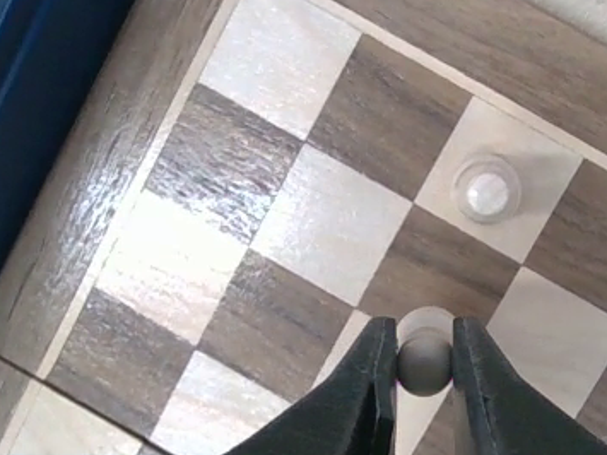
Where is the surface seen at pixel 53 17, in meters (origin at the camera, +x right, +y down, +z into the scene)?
(-0.053, -0.045, 0.174)

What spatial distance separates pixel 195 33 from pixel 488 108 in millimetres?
74

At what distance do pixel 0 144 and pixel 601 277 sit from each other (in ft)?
0.47

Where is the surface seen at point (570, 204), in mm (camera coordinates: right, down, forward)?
(64, -6, 172)

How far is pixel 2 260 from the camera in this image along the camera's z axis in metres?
0.21

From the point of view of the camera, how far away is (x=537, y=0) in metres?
0.19

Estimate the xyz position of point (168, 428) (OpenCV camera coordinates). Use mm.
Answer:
(-34, 52, 199)

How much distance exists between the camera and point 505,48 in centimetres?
17.4

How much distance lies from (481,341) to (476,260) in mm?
58

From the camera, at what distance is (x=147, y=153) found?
0.20m

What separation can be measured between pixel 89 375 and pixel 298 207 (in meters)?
0.07

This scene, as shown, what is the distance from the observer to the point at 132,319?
0.20m

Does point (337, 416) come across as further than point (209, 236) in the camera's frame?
No

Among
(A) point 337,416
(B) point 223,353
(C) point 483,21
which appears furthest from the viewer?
(B) point 223,353

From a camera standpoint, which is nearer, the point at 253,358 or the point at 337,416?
the point at 337,416

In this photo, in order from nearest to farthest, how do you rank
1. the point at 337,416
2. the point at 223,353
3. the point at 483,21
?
1. the point at 337,416
2. the point at 483,21
3. the point at 223,353

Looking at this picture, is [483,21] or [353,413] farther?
[483,21]

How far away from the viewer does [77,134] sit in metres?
0.20

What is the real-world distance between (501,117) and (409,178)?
0.03 metres

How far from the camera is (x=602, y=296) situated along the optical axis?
172mm

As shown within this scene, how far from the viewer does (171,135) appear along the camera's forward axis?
0.19 metres

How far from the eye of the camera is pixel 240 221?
0.627ft

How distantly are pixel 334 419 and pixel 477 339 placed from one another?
42 millimetres
